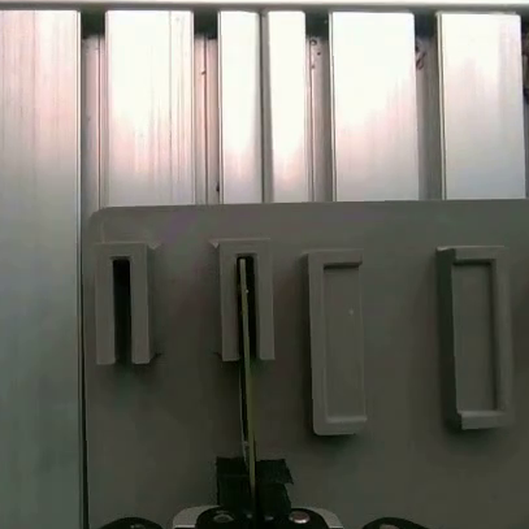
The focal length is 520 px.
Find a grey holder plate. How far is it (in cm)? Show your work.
Location: (421, 398)
Edge pixels: (358, 203), (358, 527)
Span in the image = 527 - 203 = 324 px
True span: about 10.9 cm
Depth = focal length * true span / span in the image = 520 * 10.9 / 324 = 17.5 cm
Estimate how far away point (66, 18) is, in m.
0.180
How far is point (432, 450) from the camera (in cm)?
17.3
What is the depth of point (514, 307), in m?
0.175
